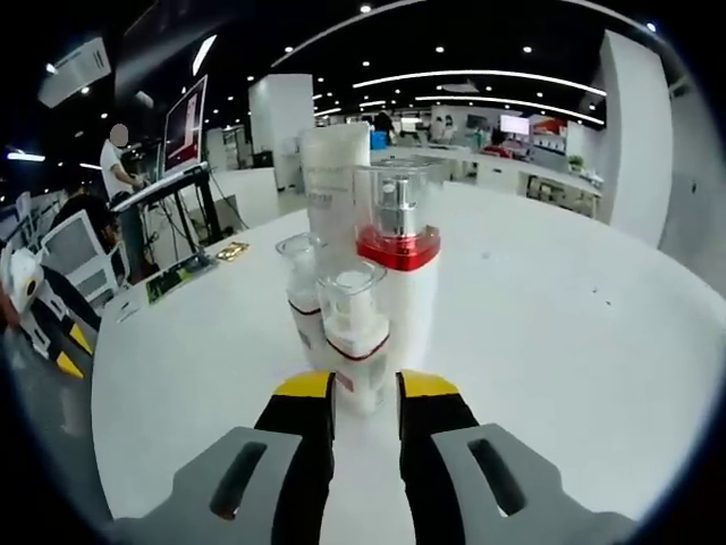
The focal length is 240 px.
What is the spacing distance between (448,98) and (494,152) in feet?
9.37

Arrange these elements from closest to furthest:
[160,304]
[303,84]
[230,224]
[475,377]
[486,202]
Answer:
[475,377], [160,304], [486,202], [230,224], [303,84]

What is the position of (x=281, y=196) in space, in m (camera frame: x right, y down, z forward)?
(-1.420, -1.223, 3.810)

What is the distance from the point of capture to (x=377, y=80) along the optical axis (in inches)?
163.10

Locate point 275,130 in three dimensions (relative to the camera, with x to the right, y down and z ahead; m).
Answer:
(-1.603, -2.469, 3.554)

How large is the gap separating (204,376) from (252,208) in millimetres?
1911

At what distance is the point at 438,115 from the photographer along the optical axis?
4.67 metres

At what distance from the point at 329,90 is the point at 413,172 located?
6.08m

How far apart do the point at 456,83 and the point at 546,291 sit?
630.1cm

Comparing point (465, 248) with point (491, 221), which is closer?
point (465, 248)

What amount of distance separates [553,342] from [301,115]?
15.850 ft

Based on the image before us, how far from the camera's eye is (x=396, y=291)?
117 millimetres

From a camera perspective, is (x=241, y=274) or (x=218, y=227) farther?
(x=218, y=227)

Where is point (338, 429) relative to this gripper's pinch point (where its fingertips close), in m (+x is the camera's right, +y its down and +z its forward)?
(-0.031, 0.066, 0.024)

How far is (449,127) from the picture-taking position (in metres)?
4.67

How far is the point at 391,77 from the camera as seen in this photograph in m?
4.05

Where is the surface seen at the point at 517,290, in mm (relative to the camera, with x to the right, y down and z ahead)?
(212, 30, 284)

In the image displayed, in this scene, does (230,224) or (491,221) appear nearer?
(491,221)

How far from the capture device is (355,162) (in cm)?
11.6

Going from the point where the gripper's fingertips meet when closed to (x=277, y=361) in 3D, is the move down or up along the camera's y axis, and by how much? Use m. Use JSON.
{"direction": "down", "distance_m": 0.035}

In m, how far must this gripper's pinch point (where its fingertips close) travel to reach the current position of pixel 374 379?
0.01

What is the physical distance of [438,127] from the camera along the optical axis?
4798mm

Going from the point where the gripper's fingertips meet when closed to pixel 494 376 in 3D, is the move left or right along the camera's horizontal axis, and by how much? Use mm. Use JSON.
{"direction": "right", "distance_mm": 106}

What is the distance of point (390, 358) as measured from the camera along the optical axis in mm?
143

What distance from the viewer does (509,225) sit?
496mm

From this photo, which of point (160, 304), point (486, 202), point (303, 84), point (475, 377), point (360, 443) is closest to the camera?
point (360, 443)

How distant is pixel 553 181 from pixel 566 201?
174.7 cm
